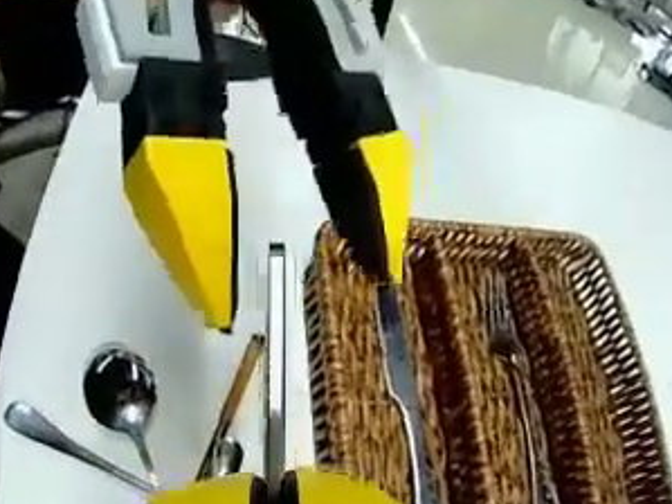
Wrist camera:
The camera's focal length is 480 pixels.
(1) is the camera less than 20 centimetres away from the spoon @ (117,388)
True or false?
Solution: False
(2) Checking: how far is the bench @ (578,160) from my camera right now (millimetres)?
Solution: It's about 548 millimetres away.
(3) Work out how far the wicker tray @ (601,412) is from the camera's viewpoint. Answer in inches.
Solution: I'd estimate 12.9 inches.
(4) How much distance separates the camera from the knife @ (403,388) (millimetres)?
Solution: The depth is 305 millimetres.
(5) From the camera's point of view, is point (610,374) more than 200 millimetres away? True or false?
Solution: True
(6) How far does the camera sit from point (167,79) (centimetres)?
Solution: It's 10.0 centimetres away.
